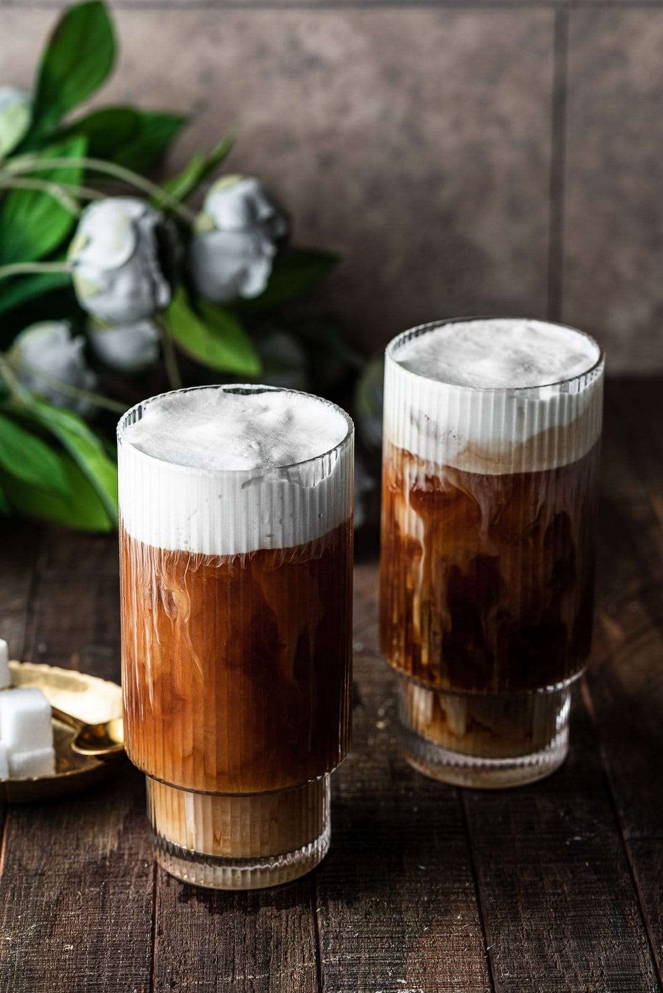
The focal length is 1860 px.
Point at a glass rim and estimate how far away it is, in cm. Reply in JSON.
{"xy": [234, 388], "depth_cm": 59.5}
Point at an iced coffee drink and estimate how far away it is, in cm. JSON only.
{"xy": [238, 625], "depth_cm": 55.9}
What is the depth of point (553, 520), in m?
0.614
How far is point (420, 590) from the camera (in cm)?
62.9
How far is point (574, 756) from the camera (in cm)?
66.4
